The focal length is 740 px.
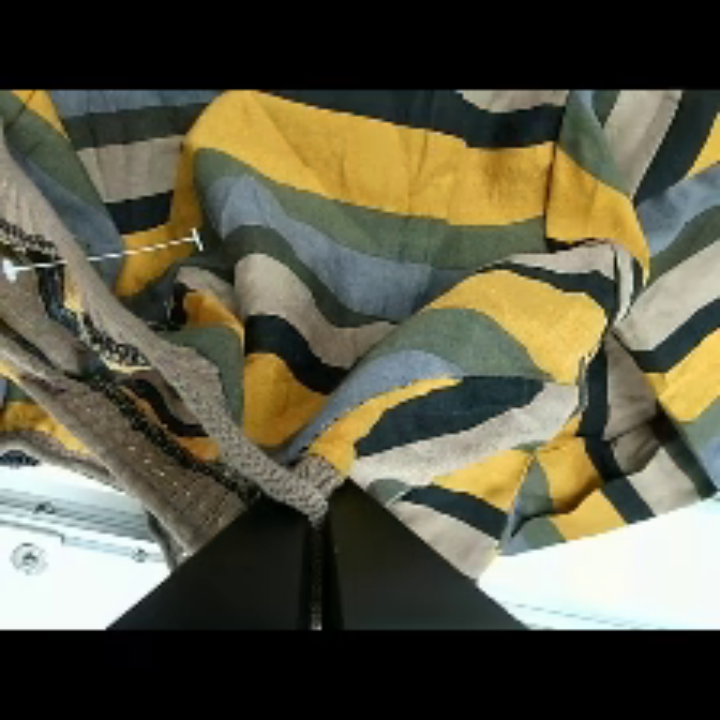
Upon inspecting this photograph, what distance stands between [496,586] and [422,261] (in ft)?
0.630

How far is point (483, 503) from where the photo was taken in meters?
0.346

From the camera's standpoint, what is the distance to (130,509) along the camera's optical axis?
1.287 feet

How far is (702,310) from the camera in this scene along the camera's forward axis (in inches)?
12.36

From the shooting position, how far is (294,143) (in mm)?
299

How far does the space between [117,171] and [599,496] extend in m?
0.273

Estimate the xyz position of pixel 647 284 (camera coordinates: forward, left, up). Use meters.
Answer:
(0.307, -0.139, 0.047)

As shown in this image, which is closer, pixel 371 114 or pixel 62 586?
pixel 371 114

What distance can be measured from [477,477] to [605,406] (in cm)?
7.8

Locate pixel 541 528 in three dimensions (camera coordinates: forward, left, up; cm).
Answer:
(37.9, -11.8, -6.7)

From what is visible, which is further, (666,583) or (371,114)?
(666,583)

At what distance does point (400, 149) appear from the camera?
11.77 inches

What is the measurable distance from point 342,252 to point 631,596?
25.2cm

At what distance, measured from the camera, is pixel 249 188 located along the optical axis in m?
0.293

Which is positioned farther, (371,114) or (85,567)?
(85,567)

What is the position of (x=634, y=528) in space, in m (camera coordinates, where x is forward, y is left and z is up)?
(0.385, -0.168, -0.068)

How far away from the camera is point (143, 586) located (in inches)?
16.10

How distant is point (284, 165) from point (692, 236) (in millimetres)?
170

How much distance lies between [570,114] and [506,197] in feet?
0.129

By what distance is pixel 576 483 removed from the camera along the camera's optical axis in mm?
374

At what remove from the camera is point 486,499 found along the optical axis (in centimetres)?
34.6
